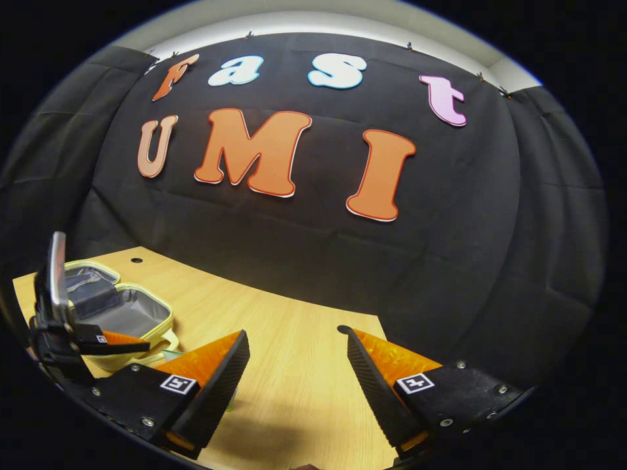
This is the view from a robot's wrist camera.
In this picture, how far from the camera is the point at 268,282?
Looks like 690 mm.
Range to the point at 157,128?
Close to 571 mm.
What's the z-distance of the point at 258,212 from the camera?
It's about 624 mm away.
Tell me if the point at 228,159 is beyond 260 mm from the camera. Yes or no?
Yes
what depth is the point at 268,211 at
620 mm from the camera.
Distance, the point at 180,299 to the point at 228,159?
Around 515 mm, point to point.
